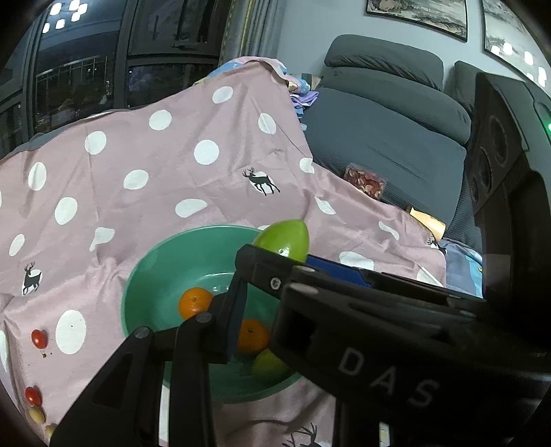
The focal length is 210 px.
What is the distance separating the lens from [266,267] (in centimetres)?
8.4

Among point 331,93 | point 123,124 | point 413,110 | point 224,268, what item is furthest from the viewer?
point 331,93

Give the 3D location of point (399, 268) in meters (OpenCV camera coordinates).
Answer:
(0.236, 0.084, 0.351)

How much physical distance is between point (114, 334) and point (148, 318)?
5.6cm

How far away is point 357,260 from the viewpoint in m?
0.36

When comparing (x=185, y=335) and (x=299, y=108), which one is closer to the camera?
(x=185, y=335)

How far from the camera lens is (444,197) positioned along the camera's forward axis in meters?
0.48

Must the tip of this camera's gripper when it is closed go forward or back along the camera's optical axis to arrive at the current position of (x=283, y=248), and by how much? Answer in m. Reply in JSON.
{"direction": "back", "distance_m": 0.022}

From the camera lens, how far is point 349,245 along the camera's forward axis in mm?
395

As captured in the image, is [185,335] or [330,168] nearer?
[185,335]

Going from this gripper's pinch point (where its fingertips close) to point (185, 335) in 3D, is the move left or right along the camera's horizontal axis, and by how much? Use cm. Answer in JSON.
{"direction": "left", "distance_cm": 3.3}

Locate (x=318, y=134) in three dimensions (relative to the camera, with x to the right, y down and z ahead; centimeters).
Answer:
(13.7, -29.7, 63.6)

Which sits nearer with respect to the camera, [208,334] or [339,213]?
[208,334]

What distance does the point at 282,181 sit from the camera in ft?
1.78

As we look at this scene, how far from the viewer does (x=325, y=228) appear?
0.43m

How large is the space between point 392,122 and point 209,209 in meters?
0.65

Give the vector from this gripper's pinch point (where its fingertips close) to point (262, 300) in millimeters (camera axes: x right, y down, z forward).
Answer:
(-17, 61, 124)

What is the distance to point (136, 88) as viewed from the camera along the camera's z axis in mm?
806

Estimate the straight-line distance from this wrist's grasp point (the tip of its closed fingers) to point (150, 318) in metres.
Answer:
0.16

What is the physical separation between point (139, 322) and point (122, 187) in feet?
1.20

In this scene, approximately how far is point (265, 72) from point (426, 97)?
601mm

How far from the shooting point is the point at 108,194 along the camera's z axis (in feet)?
1.18

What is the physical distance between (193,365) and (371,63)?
1.01 m

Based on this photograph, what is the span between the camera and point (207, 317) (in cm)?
7.5

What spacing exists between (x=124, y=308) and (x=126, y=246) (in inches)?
6.82

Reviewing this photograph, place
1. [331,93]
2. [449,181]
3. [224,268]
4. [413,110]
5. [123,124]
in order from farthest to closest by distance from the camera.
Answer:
[331,93] → [413,110] → [449,181] → [123,124] → [224,268]

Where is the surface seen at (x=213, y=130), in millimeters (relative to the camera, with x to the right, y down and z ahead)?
(-167, -253, 504)
